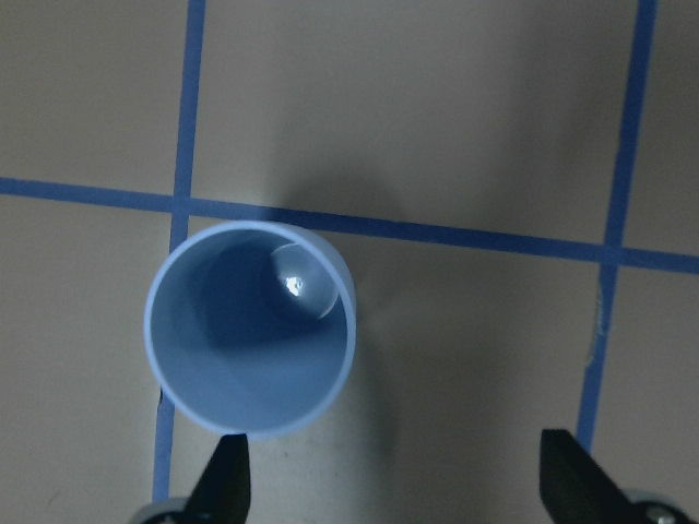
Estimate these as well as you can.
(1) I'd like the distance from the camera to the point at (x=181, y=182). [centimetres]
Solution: About 26.2 cm
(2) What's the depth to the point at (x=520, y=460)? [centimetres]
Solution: About 26.4 cm
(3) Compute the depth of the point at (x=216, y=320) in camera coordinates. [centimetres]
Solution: About 23.4 cm
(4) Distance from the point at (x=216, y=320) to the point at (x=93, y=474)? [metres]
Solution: About 0.133 m
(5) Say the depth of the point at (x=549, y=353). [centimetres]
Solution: About 25.6 cm
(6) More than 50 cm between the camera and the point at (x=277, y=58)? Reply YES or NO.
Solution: NO
